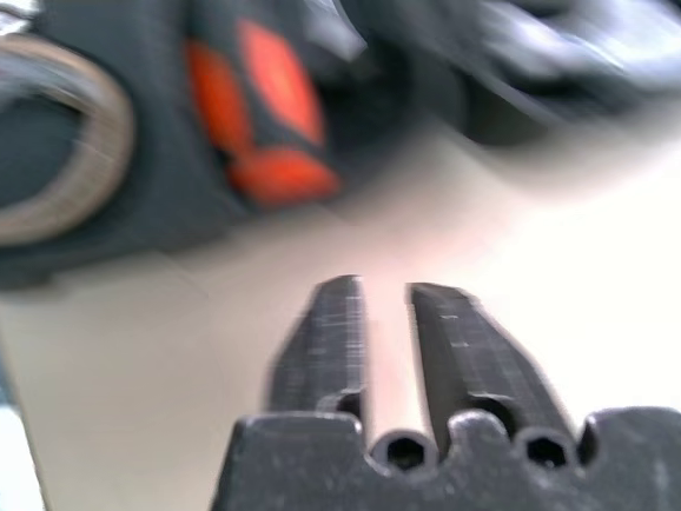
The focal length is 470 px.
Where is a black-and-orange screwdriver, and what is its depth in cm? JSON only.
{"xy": [258, 103], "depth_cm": 11.6}
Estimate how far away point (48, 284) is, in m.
0.125
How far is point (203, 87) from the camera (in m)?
0.119
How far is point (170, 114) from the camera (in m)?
0.119
